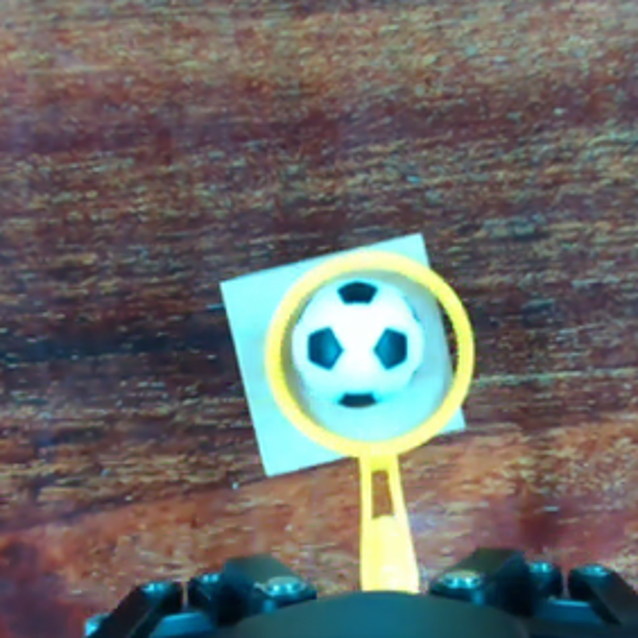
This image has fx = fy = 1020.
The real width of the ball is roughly 3.4 centimeters.
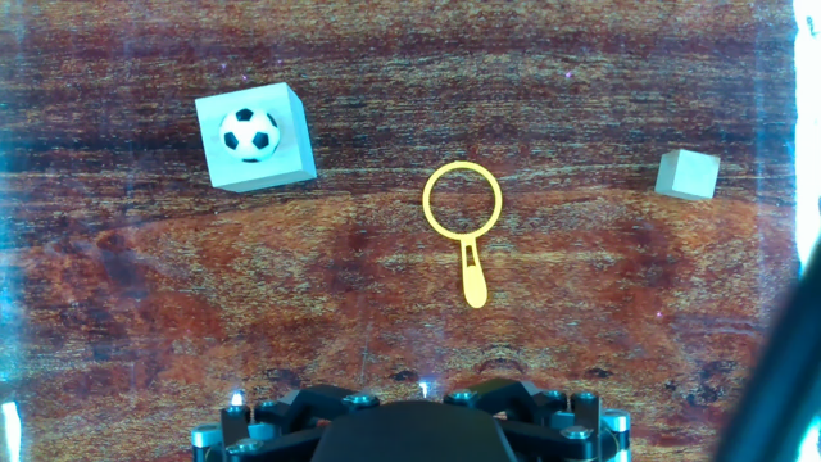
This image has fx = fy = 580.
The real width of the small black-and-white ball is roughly 3.3 centimeters.
